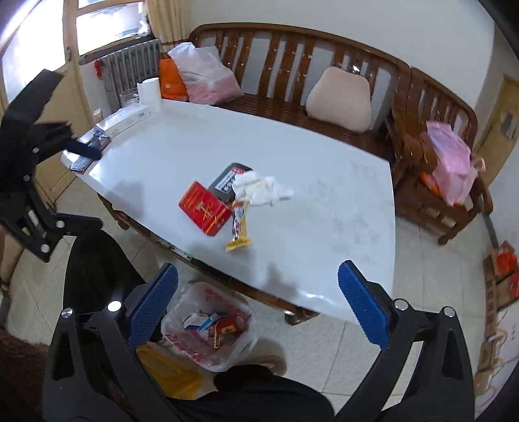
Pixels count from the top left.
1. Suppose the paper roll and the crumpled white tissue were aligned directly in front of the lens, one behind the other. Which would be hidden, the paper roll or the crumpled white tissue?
The paper roll.
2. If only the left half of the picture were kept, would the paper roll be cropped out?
No.
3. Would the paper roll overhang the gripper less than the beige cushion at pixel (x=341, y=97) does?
Yes.
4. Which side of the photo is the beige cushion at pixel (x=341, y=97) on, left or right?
Right.
